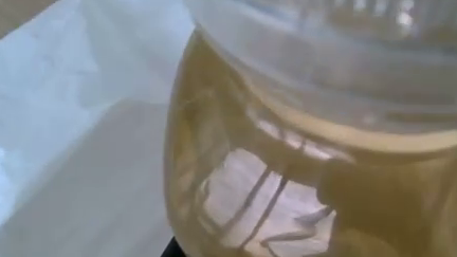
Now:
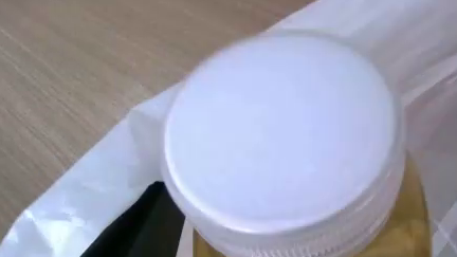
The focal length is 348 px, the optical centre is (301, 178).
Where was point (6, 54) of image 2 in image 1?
out of view
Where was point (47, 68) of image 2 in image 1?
[8, 21]
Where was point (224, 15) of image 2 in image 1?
out of view
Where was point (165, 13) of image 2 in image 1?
out of view
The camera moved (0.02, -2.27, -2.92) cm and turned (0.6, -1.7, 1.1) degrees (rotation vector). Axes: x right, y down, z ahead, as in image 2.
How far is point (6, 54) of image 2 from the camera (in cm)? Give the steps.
Match in image 1: out of view, so can't triangulate
Depth ≈ 38.0 cm
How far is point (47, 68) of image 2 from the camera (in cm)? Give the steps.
Match in image 1: (8, 21)
Lens distortion: small
Corrected for the turn = (8, 21) rotated by (-0.6, 1.7, -1.1) degrees = (24, 34)
Shift in y = 34 - 68 = -34 px
Pixels from centre = 34 - 178 = -144 px
Depth = (focal length · move down - pixels from centre · move ahead) / shift = (348 · (-2.27) - (-144) · (-2.92)) / (-34) = (-789.96 - 420.48) / (-34) = -1210.44 / (-34) = 35.6 cm
